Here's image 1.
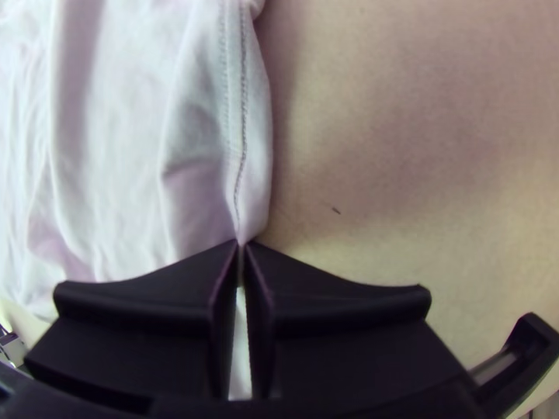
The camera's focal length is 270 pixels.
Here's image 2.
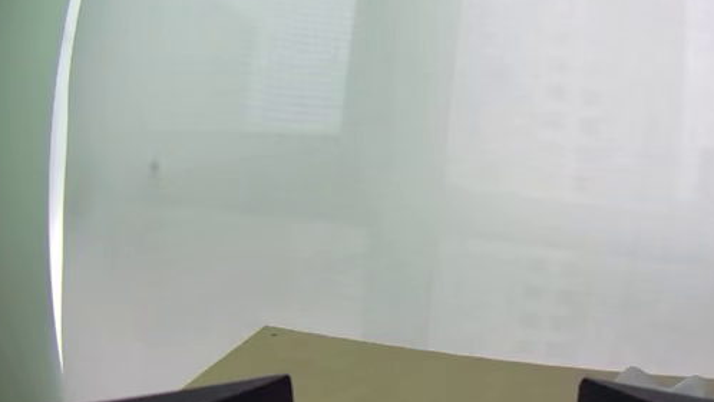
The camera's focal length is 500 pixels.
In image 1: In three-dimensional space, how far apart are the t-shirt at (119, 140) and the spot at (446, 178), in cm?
16
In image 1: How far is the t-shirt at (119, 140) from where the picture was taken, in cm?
12
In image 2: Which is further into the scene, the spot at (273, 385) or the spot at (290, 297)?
spot at (290, 297)
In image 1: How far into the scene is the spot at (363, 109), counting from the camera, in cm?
9
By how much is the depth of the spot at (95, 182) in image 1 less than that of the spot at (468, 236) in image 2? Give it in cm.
43
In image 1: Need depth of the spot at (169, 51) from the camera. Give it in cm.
10
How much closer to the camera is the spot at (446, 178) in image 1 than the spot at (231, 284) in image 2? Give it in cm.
53
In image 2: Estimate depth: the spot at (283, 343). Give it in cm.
55
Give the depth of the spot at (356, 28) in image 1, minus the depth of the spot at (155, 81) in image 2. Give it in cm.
-55
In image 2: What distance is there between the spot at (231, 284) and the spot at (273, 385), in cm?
56
